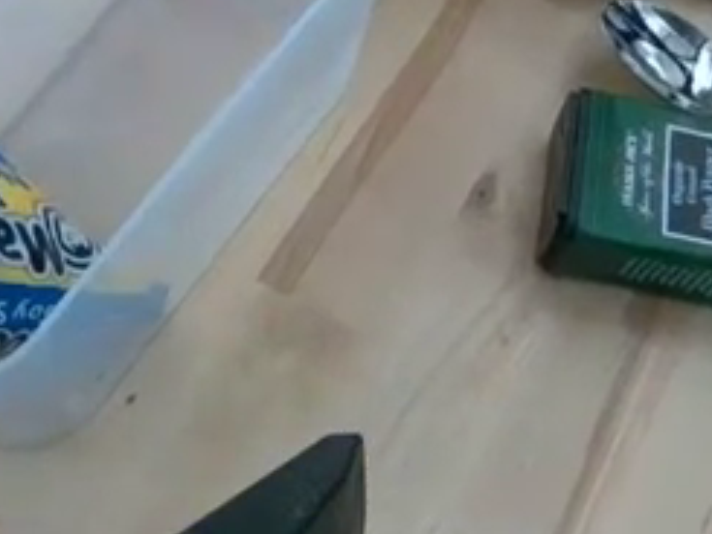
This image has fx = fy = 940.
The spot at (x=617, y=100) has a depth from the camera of 0.306m.
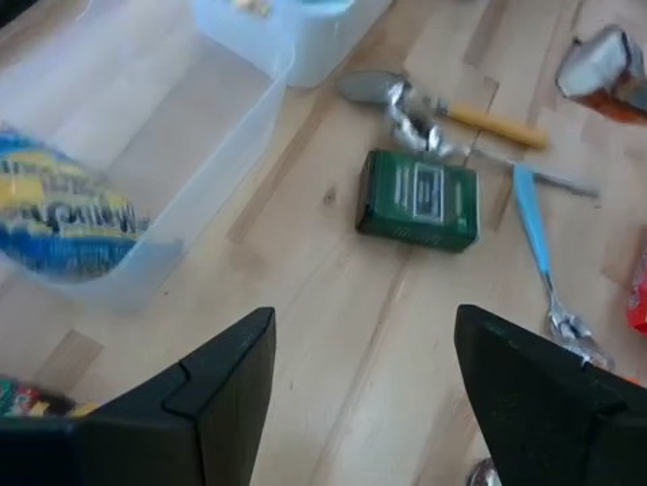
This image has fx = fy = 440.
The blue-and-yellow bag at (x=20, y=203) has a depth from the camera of 0.187m.
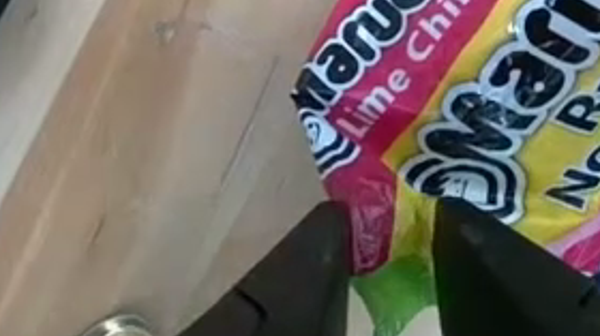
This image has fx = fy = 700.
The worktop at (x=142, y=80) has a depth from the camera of 0.119m.
